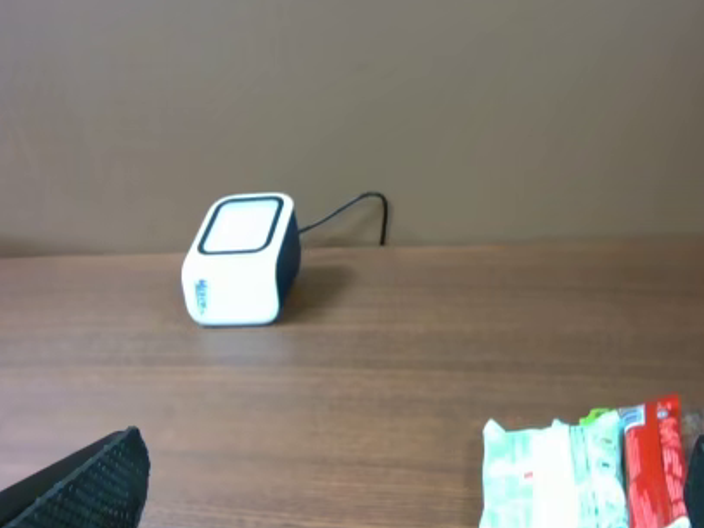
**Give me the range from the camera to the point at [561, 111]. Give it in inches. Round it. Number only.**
21

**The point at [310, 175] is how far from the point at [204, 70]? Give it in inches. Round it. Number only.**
6

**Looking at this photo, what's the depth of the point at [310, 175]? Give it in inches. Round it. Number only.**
25

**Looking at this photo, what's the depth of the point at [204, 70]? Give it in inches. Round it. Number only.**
24

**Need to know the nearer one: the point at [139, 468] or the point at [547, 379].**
point at [139, 468]

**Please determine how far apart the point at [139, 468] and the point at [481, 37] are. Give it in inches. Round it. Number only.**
21

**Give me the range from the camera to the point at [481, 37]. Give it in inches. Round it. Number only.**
21

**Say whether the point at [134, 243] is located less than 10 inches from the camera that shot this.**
Nope.

